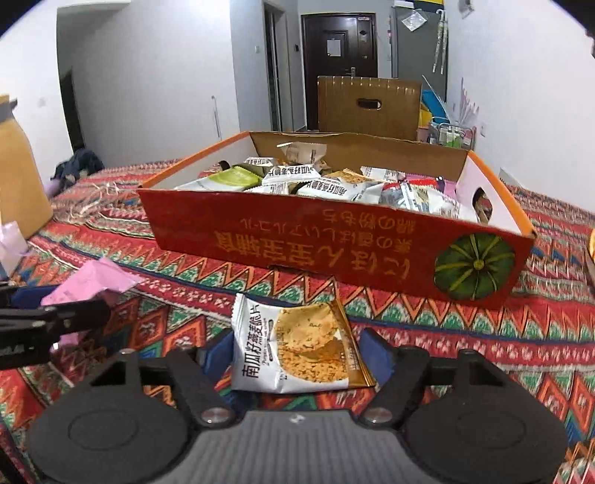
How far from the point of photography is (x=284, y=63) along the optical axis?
9.972 ft

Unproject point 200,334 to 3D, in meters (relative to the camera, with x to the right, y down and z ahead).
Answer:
(-0.066, 0.044, 0.174)

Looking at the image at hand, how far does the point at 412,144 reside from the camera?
31.3 centimetres

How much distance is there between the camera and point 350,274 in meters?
0.197

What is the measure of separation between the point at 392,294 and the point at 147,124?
11.254 feet

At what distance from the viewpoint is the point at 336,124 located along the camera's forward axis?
3.004 feet

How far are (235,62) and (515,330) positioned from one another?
281.4 cm

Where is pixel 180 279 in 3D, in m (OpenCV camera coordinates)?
(-0.101, 0.009, 0.220)

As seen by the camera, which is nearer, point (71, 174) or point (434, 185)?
point (434, 185)

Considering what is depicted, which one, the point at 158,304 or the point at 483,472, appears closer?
the point at 483,472

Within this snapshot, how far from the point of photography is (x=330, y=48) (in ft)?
10.651

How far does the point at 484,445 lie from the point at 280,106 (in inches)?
152.39

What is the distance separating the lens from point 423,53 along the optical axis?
181.0 cm

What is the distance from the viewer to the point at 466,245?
0.148 m

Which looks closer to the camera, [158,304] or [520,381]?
[520,381]

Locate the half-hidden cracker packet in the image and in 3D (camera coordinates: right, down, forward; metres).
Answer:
[298, 346], at (-0.001, 0.039, 0.134)

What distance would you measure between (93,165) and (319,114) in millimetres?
1988

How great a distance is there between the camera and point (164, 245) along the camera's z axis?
25.2cm
